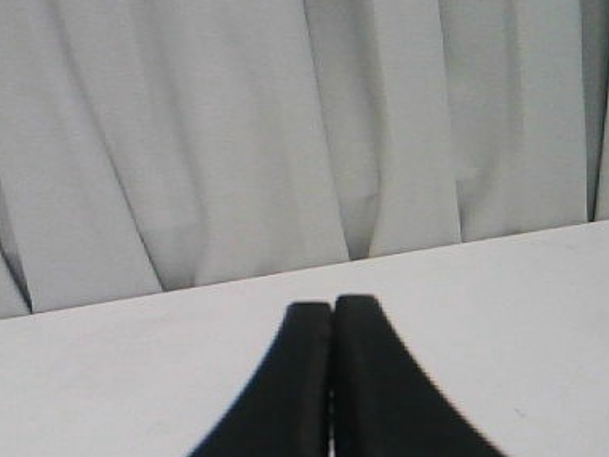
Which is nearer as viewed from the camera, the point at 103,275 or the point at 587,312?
the point at 587,312

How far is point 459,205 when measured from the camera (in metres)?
0.674

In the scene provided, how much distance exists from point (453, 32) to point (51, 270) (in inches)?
14.91

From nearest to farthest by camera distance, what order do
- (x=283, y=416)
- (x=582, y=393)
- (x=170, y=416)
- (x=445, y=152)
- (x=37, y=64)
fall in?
1. (x=283, y=416)
2. (x=582, y=393)
3. (x=170, y=416)
4. (x=37, y=64)
5. (x=445, y=152)

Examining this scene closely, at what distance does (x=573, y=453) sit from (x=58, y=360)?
38.0 centimetres

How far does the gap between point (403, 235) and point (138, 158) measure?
23.0cm

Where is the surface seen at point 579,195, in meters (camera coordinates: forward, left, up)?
(0.676, -0.241, 0.029)

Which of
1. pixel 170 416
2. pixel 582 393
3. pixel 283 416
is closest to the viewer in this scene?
pixel 283 416

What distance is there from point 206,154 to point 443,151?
0.194m

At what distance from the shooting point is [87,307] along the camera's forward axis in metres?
0.686

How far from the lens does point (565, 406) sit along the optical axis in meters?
0.468

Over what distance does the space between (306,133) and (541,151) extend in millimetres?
202

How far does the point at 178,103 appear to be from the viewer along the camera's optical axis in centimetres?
61.5

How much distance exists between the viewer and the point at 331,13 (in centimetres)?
60.5

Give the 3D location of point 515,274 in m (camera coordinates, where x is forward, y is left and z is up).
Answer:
(0.630, -0.171, -0.037)

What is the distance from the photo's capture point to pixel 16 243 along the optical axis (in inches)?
25.67

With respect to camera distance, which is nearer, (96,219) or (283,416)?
(283,416)

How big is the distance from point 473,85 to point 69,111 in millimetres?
319

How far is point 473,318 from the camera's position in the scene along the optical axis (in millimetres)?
575

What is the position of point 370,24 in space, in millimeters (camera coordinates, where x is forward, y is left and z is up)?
(595, -50, 157)

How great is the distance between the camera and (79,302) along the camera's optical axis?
0.677 m

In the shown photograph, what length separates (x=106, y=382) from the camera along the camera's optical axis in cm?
57.3

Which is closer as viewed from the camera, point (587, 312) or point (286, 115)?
point (587, 312)
